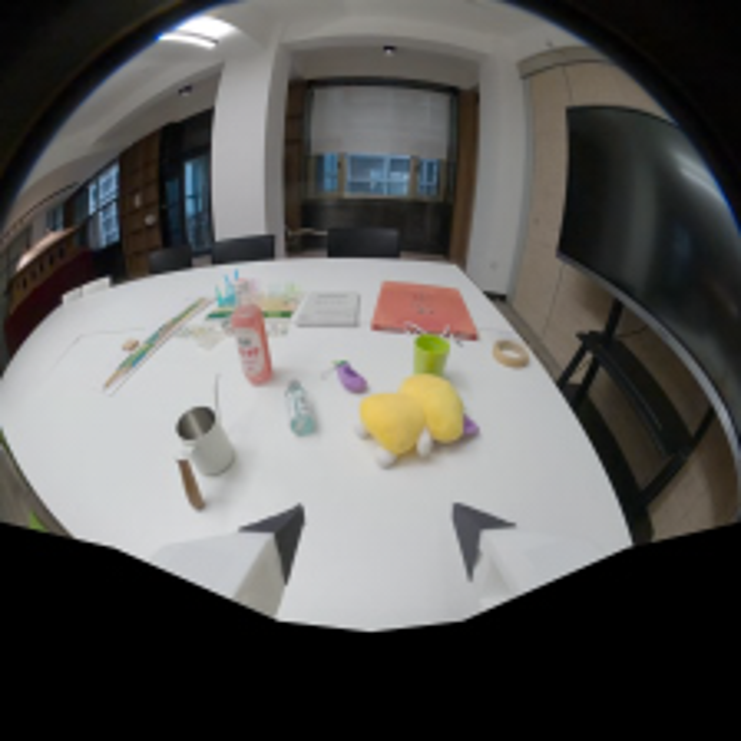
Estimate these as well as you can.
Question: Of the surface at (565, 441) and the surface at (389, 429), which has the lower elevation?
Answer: the surface at (565, 441)

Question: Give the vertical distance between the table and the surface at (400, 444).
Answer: around 4.9 centimetres

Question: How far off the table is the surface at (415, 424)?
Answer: around 6.9 centimetres

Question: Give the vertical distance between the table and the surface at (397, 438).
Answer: around 5.8 centimetres

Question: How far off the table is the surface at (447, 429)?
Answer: around 5.6 centimetres

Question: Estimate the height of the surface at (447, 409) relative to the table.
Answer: around 7.7 centimetres

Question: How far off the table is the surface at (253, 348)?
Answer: around 9.2 centimetres

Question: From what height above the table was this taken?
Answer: around 37.4 centimetres

